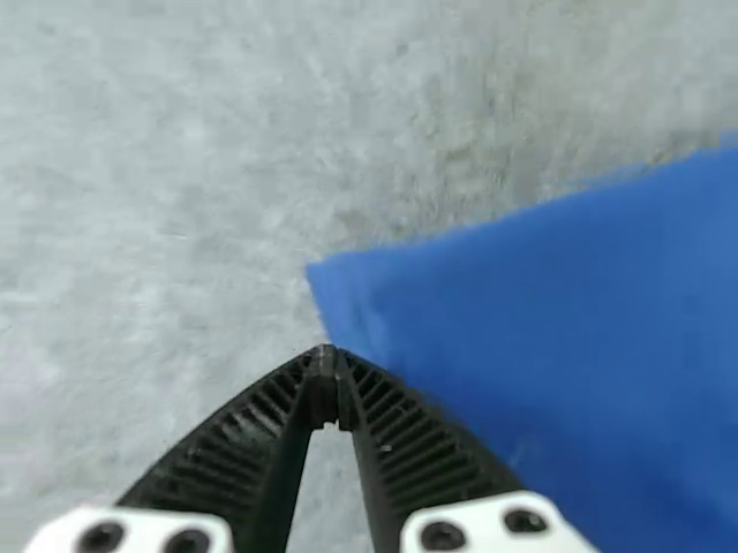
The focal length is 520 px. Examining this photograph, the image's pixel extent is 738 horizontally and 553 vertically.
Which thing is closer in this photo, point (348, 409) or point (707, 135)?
point (348, 409)

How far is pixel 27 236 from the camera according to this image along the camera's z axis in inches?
6.44

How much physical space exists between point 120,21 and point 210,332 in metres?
0.103

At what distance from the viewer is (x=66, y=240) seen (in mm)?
164

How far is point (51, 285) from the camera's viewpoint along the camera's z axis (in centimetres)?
16.3

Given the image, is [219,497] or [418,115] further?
[418,115]

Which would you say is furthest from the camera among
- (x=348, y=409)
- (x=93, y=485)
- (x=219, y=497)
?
(x=93, y=485)

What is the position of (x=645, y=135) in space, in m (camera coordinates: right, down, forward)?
(0.093, -0.044, 0.170)

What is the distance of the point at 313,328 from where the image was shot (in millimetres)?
163

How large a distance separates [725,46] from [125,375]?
0.221 m

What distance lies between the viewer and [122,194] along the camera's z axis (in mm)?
165

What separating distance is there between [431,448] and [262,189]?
10.3cm

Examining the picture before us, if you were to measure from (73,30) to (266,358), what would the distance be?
0.396ft

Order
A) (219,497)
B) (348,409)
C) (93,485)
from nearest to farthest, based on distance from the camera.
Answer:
(219,497), (348,409), (93,485)

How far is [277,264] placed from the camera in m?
0.164

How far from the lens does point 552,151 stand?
169 mm

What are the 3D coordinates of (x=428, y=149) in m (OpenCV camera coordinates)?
(0.023, -0.039, 0.168)

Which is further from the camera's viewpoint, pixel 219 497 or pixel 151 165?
pixel 151 165

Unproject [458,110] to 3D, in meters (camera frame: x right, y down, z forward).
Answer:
(0.032, -0.052, 0.169)

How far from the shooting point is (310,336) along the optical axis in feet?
0.535

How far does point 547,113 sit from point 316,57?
7.6 cm

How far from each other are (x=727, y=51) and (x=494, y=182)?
0.091m

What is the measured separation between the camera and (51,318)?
0.532ft
